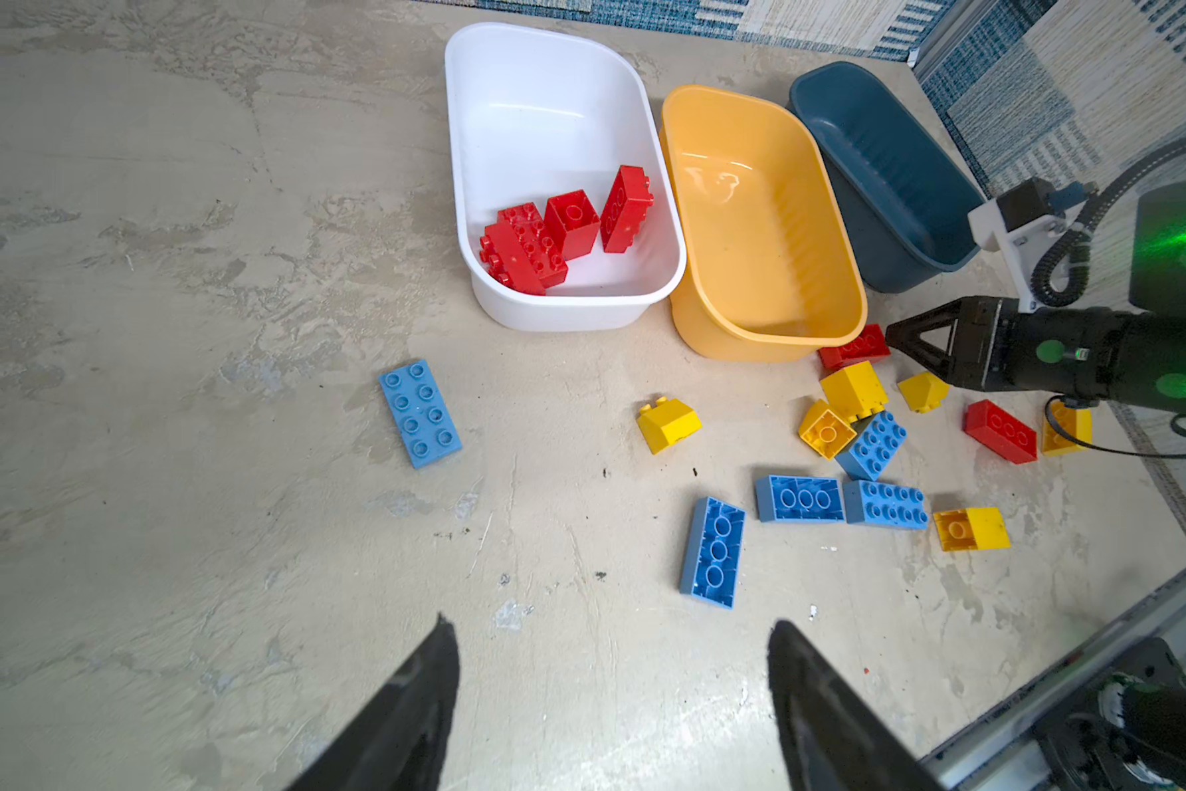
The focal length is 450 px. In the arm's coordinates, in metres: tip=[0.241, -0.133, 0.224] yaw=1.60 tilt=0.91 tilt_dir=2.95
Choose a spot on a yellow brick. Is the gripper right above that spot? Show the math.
Yellow brick: pixel (666, 422)
Where the gripper would land: (514, 613)
Gap right in the picture ≈ 0.095 m
Gap up in the picture ≈ 0.116 m
Picture right, in the arm's axes = (cos(yaw), sin(yaw)) = (cos(1.60), sin(1.60)) = (-0.029, 1.000)
Picture up, in the arm's axes = (-sin(yaw), cos(yaw)) = (-1.000, -0.029)
Move = gap right × picture right + gap up × picture up = 0.095 × (-0.029, 1.000) + 0.116 × (-1.000, -0.029) = (-0.119, 0.092) m
Target = tip + move = (0.241, -0.133) + (-0.119, 0.092) = (0.122, -0.041) m
Distance to move = √((-0.119)² + 0.092²) = 0.150 m
Lined up (within 0.02 m)? 0.150 ≥ 0.02, so no
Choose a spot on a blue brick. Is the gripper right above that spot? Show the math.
Blue brick: pixel (422, 419)
Where the gripper would land: (514, 613)
Gap right in the picture ≈ -0.069 m
Gap up in the picture ≈ 0.109 m
Picture right, in the arm's axes = (cos(yaw), sin(yaw)) = (cos(1.60), sin(1.60)) = (-0.029, 1.000)
Picture up, in the arm's axes = (-sin(yaw), cos(yaw)) = (-1.000, -0.029)
Move = gap right × picture right + gap up × picture up = -0.069 × (-0.029, 1.000) + 0.109 × (-1.000, -0.029) = (-0.107, -0.072) m
Target = tip + move = (0.241, -0.133) + (-0.107, -0.072) = (0.134, -0.205) m
Distance to move = √((-0.107)² + (-0.072)²) = 0.129 m
Lined up (within 0.02 m)? 0.129 ≥ 0.02, so no
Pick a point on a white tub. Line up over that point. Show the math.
White tub: pixel (547, 101)
Where the gripper would land: (514, 613)
Gap right in the picture ≈ -0.005 m (measured parallel to the ground, though from here the point appears right of the landing spot)
Gap up in the picture ≈ 0.404 m
Picture right, in the arm's axes = (cos(yaw), sin(yaw)) = (cos(1.60), sin(1.60)) = (-0.029, 1.000)
Picture up, in the arm's axes = (-sin(yaw), cos(yaw)) = (-1.000, -0.029)
Move = gap right × picture right + gap up × picture up = -0.005 × (-0.029, 1.000) + 0.404 × (-1.000, -0.029) = (-0.404, -0.017) m
Target = tip + move = (0.241, -0.133) + (-0.404, -0.017) = (-0.163, -0.150) m
Distance to move = √((-0.404)² + (-0.017)²) = 0.404 m
Already lined up (within 0.02 m)? 0.404 ≥ 0.02, so no
